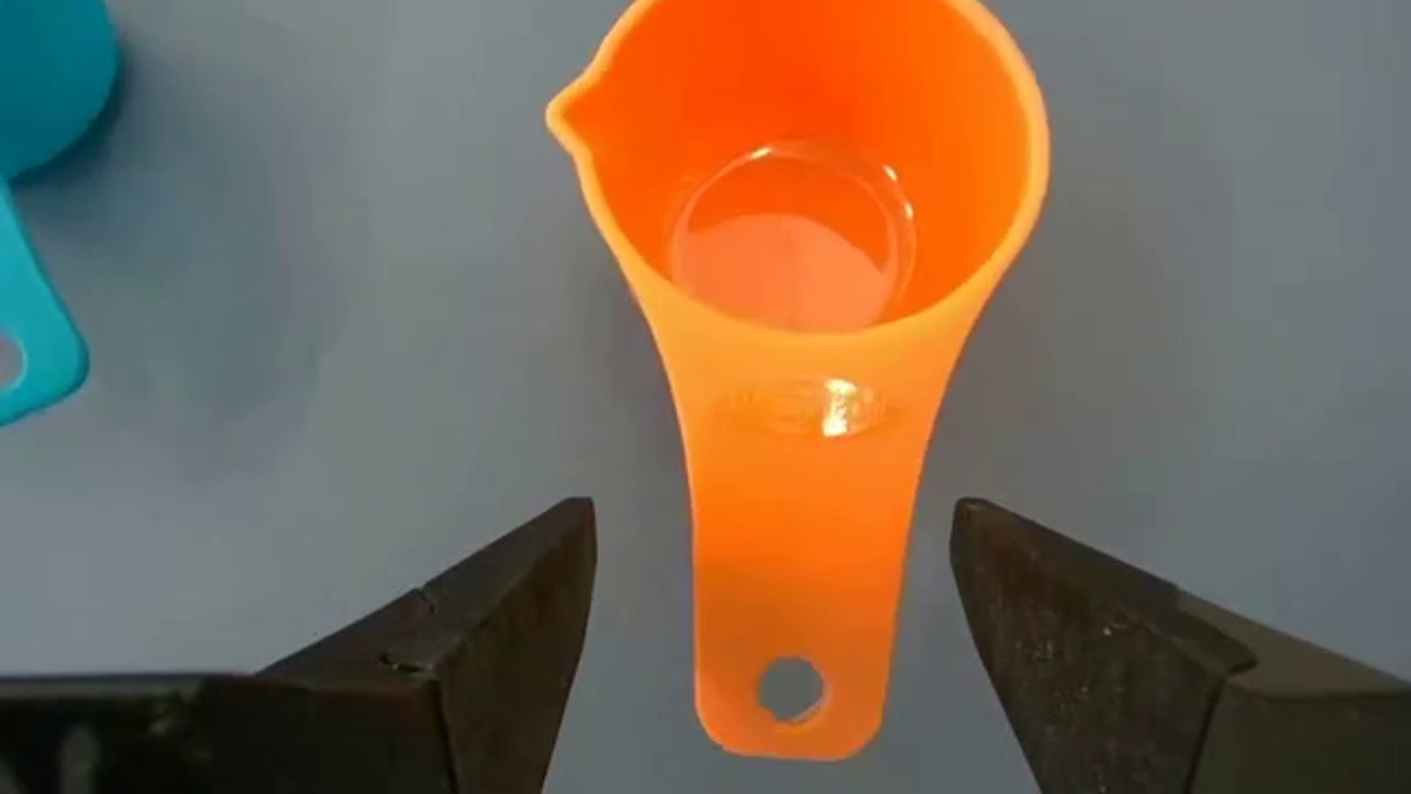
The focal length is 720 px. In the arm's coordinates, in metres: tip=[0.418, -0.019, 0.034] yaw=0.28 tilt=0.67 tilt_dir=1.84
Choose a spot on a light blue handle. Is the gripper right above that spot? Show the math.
Light blue handle: pixel (36, 327)
Where the gripper would land: (777, 529)
Error right in the picture ≈ -0.137 m
Error up in the picture ≈ 0.040 m
Picture right, in the arm's axes = (cos(yaw), sin(yaw)) = (cos(0.28), sin(0.28)) = (0.961, 0.276)
Picture up, in the arm's axes = (-sin(yaw), cos(yaw)) = (-0.276, 0.961)
Move = error right × picture right + error up × picture up = -0.137 × (0.961, 0.276) + 0.040 × (-0.276, 0.961) = (-0.143, 0.001) m
Goal = tip + move = (0.418, -0.019) + (-0.143, 0.001) = (0.275, -0.018) m
Distance to move = √((-0.143)² + 0.001²) = 0.143 m
Lined up (within 0.02 m)? 0.143 ≥ 0.02, so no
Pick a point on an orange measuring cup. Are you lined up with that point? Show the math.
Orange measuring cup: pixel (801, 135)
Where the gripper would land: (777, 529)
Error right in the picture ≈ 0.009 m
Error up in the picture ≈ 0.084 m
Picture right, in the arm's axes = (cos(yaw), sin(yaw)) = (cos(0.28), sin(0.28)) = (0.961, 0.276)
Picture up, in the arm's axes = (-sin(yaw), cos(yaw)) = (-0.276, 0.961)
Move = error right × picture right + error up × picture up = 0.009 × (0.961, 0.276) + 0.084 × (-0.276, 0.961) = (-0.015, 0.083) m
Goal = tip + move = (0.418, -0.019) + (-0.015, 0.083) = (0.403, 0.064) m
Distance to move = √((-0.015)² + 0.083²) = 0.084 m
Lined up (within 0.02 m)? 0.084 ≥ 0.02, so no
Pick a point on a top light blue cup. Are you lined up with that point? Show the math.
Top light blue cup: pixel (76, 69)
Where the gripper would land: (777, 529)
Error right in the picture ≈ -0.155 m
Error up in the picture ≈ 0.107 m
Picture right, in the arm's axes = (cos(yaw), sin(yaw)) = (cos(0.28), sin(0.28)) = (0.961, 0.276)
Picture up, in the arm's axes = (-sin(yaw), cos(yaw)) = (-0.276, 0.961)
Move = error right × picture right + error up × picture up = -0.155 × (0.961, 0.276) + 0.107 × (-0.276, 0.961) = (-0.178, 0.060) m
Goal = tip + move = (0.418, -0.019) + (-0.178, 0.060) = (0.240, 0.041) m
Distance to move = √((-0.178)² + 0.060²) = 0.188 m
Lined up (within 0.02 m)? 0.188 ≥ 0.02, so no
